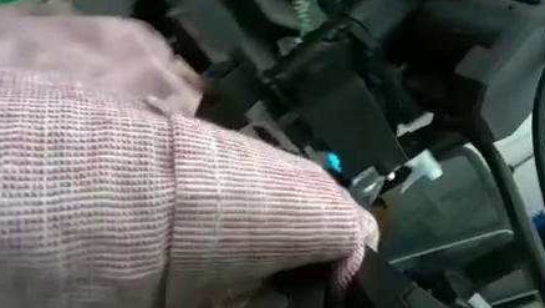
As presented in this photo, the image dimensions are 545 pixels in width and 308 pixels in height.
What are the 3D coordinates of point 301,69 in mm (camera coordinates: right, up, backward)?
(17, 50, -242)

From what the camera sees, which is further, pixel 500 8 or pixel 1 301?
pixel 500 8

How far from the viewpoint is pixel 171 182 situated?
77 millimetres

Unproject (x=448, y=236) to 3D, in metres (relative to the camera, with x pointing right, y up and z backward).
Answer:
(0.490, -0.229, -1.100)

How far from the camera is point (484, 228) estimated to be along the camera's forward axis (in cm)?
108.3

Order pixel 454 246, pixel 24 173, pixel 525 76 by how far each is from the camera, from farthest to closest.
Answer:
1. pixel 454 246
2. pixel 525 76
3. pixel 24 173

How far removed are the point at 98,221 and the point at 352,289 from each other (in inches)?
1.95

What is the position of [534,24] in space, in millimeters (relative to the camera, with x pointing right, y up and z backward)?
(130, 64, -202)

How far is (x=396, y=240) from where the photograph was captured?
1.156 meters

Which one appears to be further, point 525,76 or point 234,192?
point 525,76

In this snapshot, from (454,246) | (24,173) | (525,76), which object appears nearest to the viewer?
(24,173)

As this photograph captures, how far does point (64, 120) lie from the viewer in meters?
0.078

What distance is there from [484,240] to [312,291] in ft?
3.717

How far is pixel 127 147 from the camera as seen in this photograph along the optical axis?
0.257 ft

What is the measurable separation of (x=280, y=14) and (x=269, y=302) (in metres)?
0.841

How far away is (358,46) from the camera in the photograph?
248mm

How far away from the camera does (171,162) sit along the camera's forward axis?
0.258ft

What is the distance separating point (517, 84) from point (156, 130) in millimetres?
200

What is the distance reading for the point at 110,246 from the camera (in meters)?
0.075

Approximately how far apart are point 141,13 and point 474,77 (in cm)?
42.2

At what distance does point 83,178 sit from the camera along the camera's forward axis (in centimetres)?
7.5

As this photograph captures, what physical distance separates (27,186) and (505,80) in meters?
0.212
